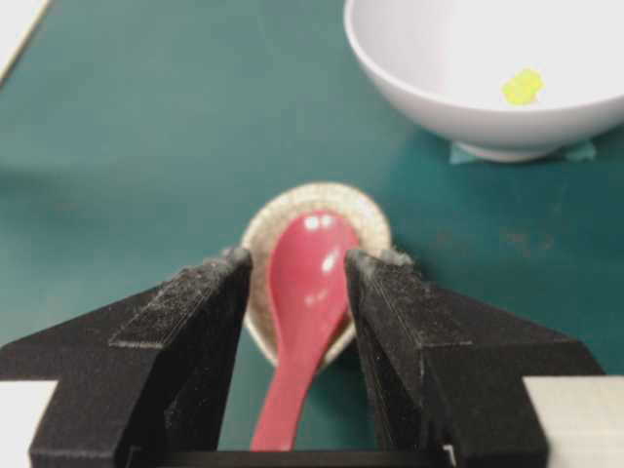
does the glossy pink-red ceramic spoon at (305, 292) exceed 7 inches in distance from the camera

yes

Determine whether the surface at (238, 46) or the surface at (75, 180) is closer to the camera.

surface at (75, 180)

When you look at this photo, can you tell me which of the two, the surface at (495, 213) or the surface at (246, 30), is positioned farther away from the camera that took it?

surface at (246, 30)

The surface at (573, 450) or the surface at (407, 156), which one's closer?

surface at (573, 450)

